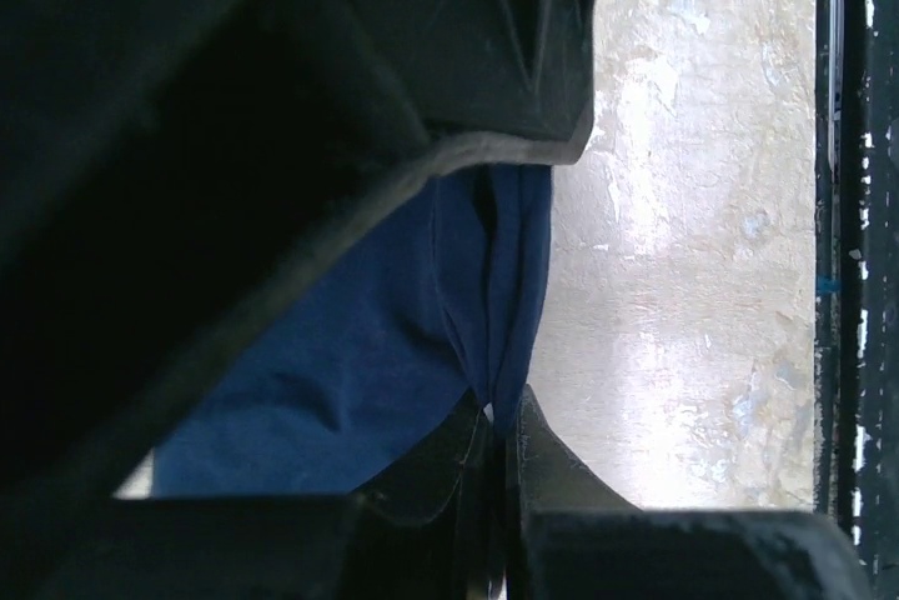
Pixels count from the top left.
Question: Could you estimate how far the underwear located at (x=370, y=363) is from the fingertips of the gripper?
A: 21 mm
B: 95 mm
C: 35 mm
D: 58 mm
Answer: D

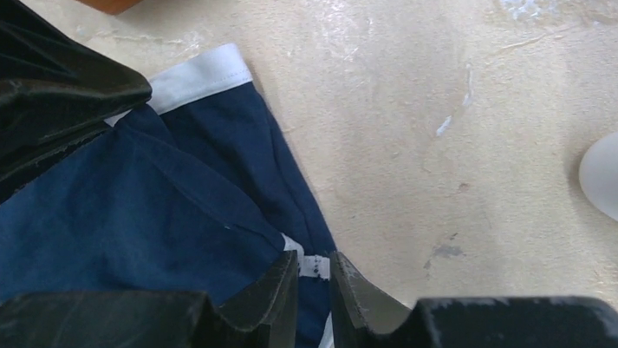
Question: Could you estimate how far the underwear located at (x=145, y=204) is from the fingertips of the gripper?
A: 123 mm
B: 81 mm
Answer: B

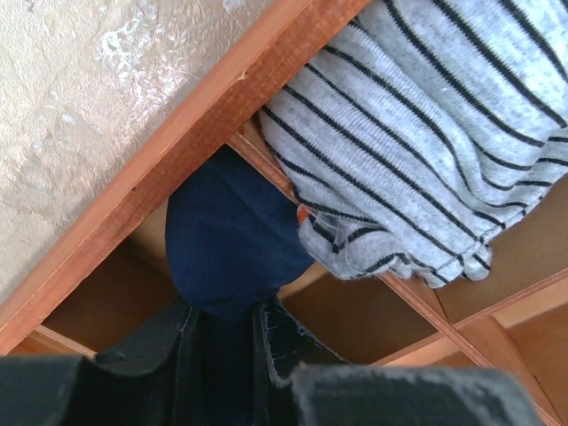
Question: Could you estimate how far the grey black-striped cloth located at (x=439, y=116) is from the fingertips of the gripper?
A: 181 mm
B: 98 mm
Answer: B

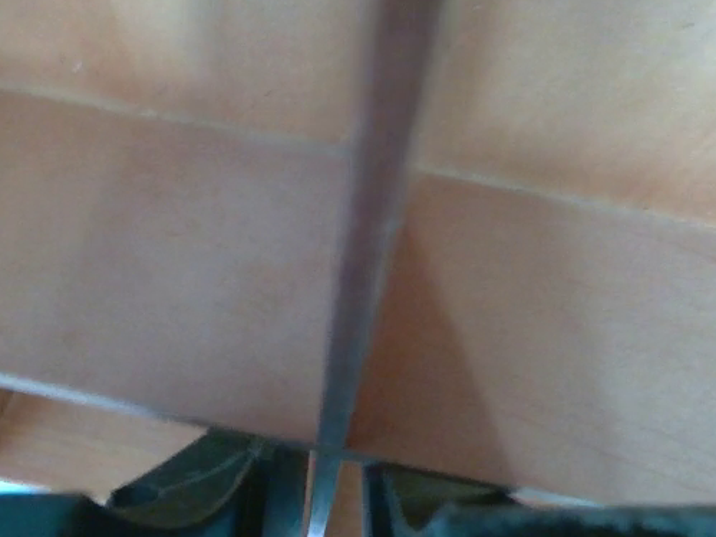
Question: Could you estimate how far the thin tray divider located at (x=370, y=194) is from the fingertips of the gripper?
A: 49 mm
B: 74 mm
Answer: B

